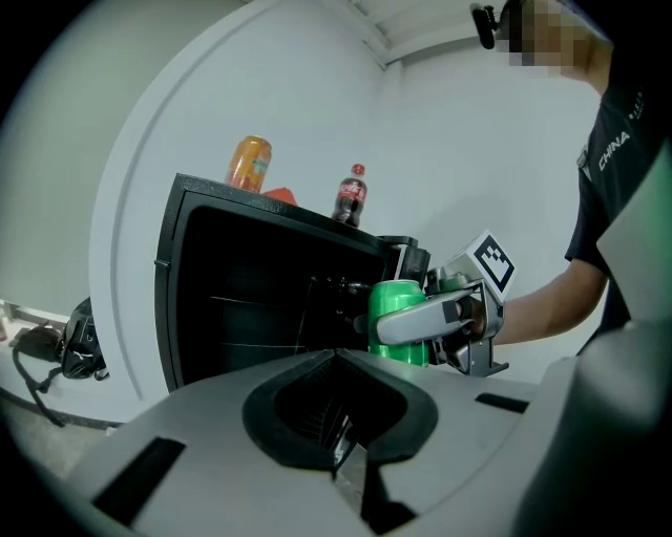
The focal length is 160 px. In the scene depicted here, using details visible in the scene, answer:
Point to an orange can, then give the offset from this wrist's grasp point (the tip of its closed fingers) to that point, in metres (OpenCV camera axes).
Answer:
(249, 165), offset (-0.152, -0.224, 0.103)

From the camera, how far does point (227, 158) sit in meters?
0.40

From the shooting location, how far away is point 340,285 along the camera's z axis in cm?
33.2

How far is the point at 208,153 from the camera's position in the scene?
358 millimetres

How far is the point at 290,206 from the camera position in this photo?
0.673 ft

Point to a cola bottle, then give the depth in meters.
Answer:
(352, 196), 0.307 meters

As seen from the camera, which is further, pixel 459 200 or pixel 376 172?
pixel 376 172

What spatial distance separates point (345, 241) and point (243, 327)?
436 mm

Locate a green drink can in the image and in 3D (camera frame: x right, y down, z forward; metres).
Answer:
(396, 295), at (0.060, 0.027, 0.155)

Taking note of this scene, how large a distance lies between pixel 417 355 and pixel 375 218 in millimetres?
732

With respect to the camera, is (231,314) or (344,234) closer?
(344,234)

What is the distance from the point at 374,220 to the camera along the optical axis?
0.78 meters

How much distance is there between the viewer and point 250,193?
178 mm

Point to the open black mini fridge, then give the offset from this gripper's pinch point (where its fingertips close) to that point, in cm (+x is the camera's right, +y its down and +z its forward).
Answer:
(264,295), offset (-24.5, 3.3, 37.2)

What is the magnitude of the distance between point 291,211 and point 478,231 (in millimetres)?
634

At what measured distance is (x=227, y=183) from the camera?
0.21 metres

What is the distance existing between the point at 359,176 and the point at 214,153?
1.580 ft

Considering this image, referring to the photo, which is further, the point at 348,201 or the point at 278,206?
the point at 348,201

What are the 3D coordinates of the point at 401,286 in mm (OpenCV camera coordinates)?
(67, 19, 159)

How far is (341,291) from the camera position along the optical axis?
335mm

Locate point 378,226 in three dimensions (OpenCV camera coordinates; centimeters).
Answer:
(20.3, -21.2, 75.6)
